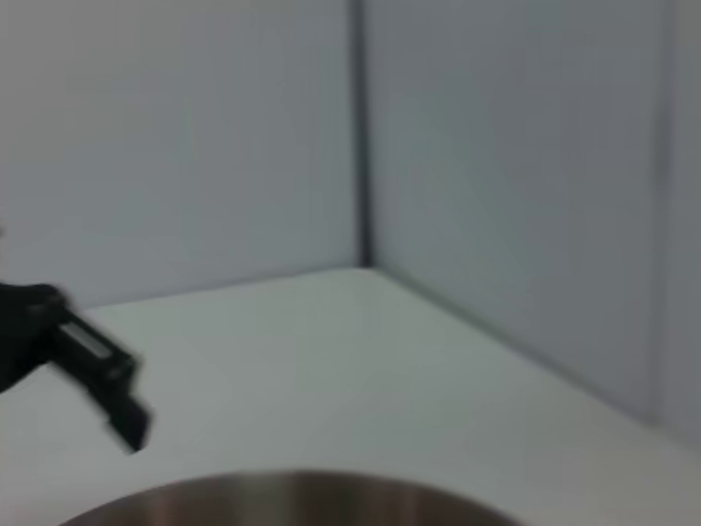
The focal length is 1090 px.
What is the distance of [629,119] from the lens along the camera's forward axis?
0.64 m

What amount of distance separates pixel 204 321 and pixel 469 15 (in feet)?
1.05

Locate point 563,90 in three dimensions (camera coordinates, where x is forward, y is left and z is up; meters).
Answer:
(0.695, -0.134, 0.109)

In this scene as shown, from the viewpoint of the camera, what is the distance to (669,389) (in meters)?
0.66

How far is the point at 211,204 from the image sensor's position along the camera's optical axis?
3.131 ft

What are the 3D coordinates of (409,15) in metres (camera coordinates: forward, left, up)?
(0.858, -0.047, 0.195)

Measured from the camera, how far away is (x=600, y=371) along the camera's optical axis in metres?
0.71

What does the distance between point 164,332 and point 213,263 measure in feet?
0.43

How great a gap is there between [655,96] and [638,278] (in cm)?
11.2

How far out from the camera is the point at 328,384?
0.76m

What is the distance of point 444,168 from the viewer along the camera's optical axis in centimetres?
85.5

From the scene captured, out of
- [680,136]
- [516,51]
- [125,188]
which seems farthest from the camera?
[125,188]

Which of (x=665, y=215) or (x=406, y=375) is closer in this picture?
(x=665, y=215)

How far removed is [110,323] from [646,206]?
442 millimetres

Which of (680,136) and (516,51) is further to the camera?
(516,51)

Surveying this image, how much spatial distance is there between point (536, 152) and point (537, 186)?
0.076 feet

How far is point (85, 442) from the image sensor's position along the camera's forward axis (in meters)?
0.67

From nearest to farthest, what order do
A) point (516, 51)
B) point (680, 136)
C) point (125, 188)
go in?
1. point (680, 136)
2. point (516, 51)
3. point (125, 188)

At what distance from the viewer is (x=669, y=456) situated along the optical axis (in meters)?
0.65

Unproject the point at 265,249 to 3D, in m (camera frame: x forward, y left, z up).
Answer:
(0.992, 0.077, 0.012)

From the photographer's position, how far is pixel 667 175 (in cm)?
62.1

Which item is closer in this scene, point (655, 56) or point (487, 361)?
point (655, 56)
